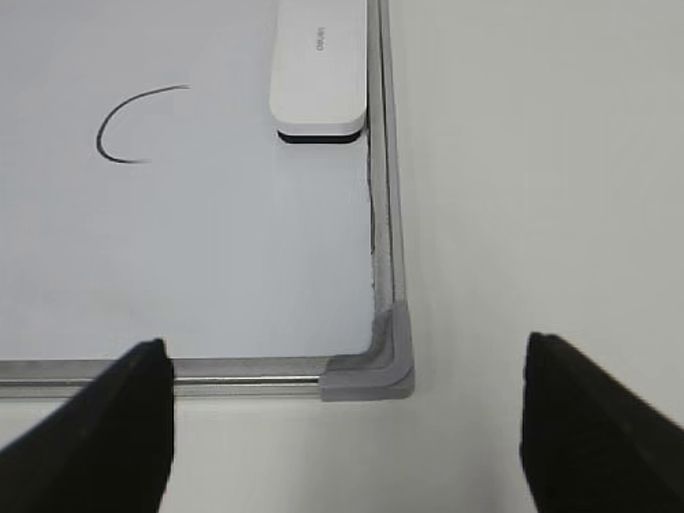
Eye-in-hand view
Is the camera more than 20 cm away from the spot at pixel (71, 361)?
yes

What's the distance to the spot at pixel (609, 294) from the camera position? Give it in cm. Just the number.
36.4

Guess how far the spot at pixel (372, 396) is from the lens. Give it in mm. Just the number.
333

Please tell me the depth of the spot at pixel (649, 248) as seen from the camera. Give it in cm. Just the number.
38.0

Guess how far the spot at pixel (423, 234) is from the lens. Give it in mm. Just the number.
390

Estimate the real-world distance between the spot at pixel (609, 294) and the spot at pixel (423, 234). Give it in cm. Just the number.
10.6

